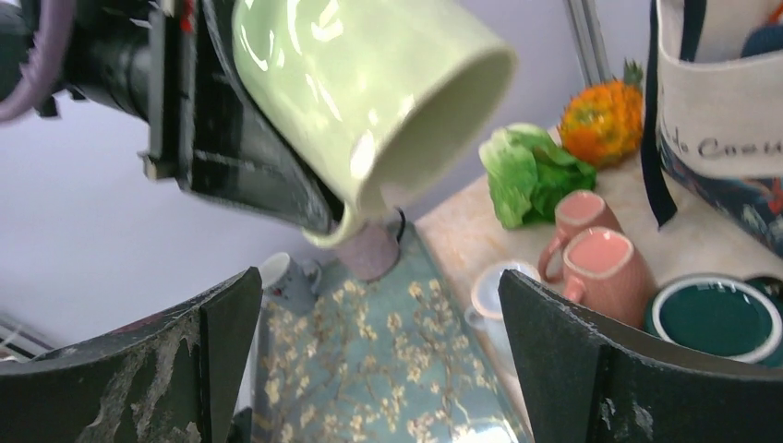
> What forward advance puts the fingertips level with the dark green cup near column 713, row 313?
approximately 4.8 cm
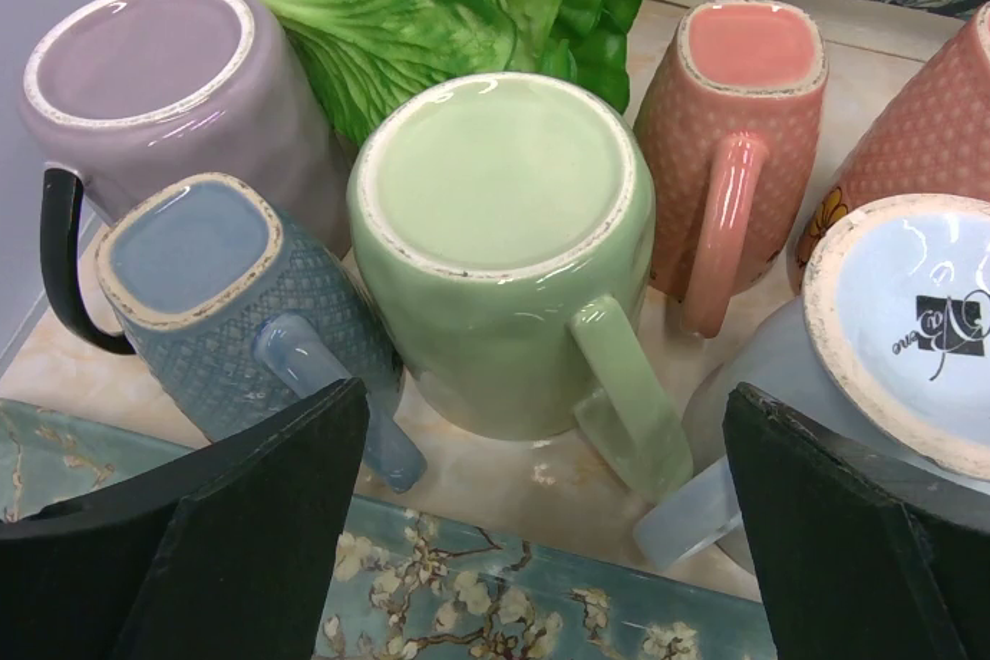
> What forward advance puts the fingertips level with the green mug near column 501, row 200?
approximately 4.1 cm
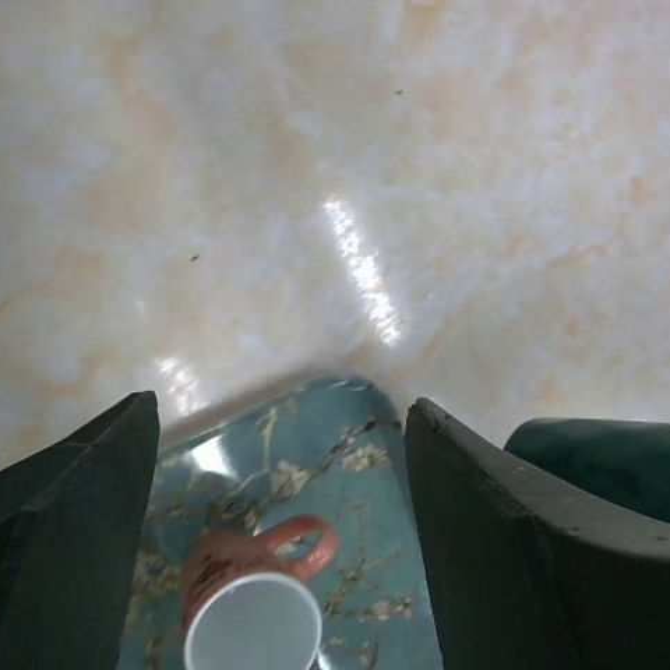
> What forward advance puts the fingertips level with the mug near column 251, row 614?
approximately 0.7 cm
